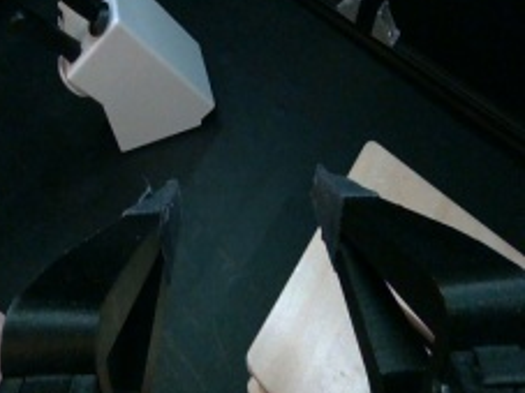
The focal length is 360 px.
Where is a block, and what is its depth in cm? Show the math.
Location: (146, 58)
Edges: (93, 98), (172, 19)
Apparent size = √((172 − 93)² + (98 − 19)²) = 112 px
True size ≈ 9.4 cm
Distance from the camera = focal length × true size / apparent size = 360 × 9.4 / 112 = 30.2 cm
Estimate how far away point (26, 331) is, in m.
0.07
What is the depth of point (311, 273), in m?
0.21
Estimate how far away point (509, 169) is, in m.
0.33
